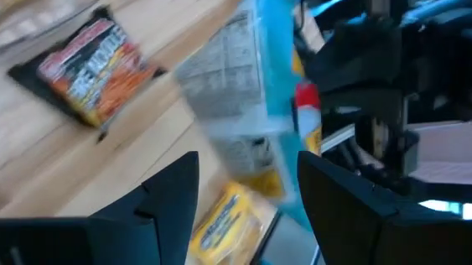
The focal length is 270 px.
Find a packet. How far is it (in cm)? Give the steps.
Position in the image: (92, 68)
Opposite edges: (51, 102), (128, 37)
Span in the image = sqrt((128 - 51)^2 + (102 - 37)^2) = 101 px
Real span: about 11.9 cm
Depth = focal length * real span / span in the image = 270 * 11.9 / 101 = 31.8 cm
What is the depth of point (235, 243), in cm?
44.8
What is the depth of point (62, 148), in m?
0.325
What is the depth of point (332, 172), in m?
0.084
